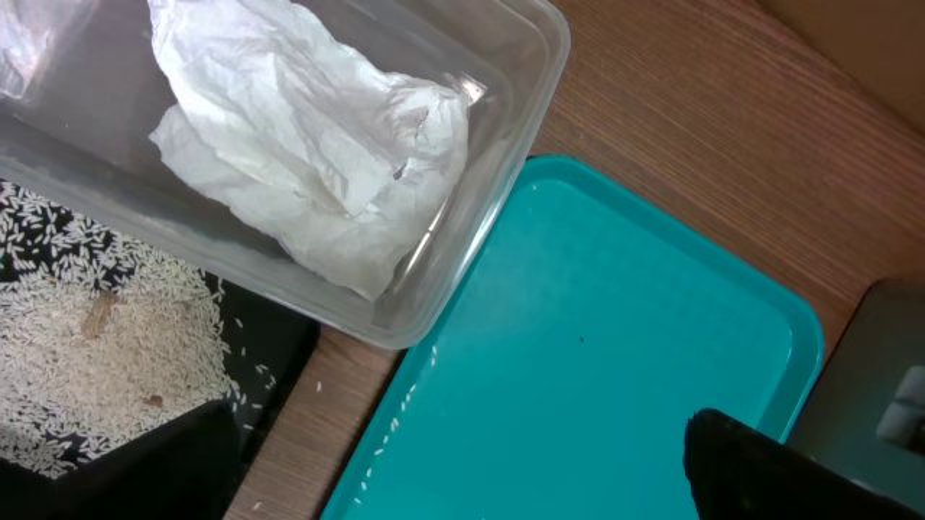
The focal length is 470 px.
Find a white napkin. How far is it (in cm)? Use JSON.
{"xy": [312, 139], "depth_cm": 24.9}
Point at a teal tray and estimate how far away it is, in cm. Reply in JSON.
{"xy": [612, 330], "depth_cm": 35.4}
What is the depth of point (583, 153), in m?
0.346
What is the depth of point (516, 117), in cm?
25.1
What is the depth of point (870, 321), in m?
0.388
